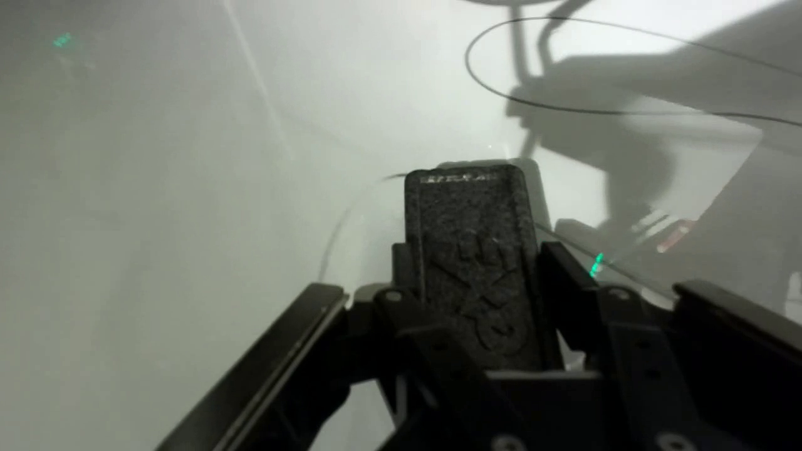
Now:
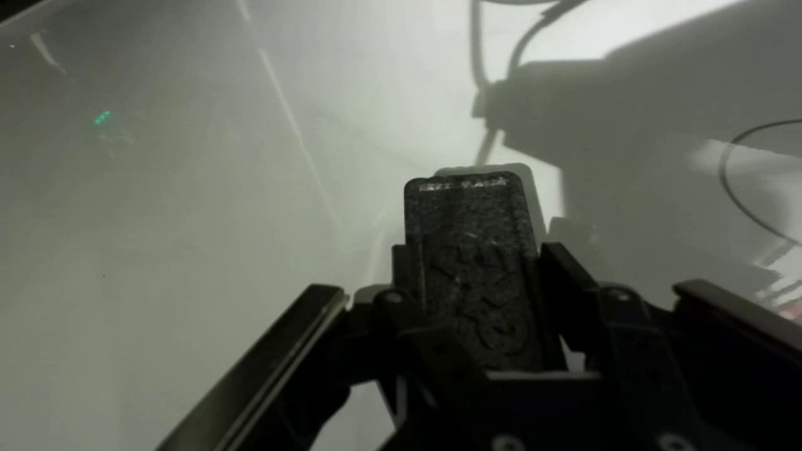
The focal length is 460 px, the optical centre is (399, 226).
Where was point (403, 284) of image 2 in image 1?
on the gripper
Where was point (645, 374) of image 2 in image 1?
on the gripper
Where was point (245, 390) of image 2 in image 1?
on the gripper
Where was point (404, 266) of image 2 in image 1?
on the gripper
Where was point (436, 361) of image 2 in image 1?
on the gripper
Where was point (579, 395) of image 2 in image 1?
on the gripper
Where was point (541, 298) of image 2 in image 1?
on the gripper
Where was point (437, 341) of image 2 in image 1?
on the gripper
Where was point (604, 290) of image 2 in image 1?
on the gripper
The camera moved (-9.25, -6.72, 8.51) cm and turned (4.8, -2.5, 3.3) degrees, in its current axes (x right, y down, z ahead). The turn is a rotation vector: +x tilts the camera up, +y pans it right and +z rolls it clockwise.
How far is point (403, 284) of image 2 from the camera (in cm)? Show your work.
Match in image 1: it moves with the camera, so can't triangulate
Estimated depth ≈ 13.6 cm
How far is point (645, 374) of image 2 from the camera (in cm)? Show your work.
Match in image 1: it moves with the camera, so can't triangulate
Estimated depth ≈ 8.8 cm
